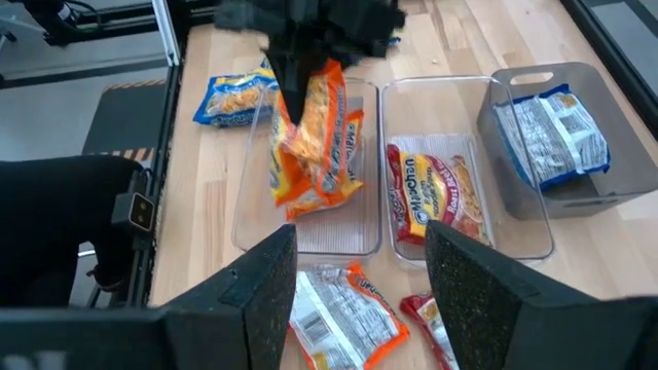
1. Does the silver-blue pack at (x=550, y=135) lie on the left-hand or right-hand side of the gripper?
Right.
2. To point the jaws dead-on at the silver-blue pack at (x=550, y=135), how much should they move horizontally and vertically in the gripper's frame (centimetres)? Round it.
Right: 27 cm and down: 4 cm.
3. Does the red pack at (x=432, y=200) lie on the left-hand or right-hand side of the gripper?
Right.
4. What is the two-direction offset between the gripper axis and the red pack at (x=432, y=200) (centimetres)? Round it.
Right: 11 cm and down: 11 cm.
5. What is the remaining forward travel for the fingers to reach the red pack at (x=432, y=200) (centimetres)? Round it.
27 cm.
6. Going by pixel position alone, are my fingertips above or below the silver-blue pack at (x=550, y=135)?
Below.
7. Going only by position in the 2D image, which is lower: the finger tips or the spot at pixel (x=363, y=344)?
The spot at pixel (x=363, y=344).
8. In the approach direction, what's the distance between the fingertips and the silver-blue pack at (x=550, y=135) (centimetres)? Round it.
33 cm.
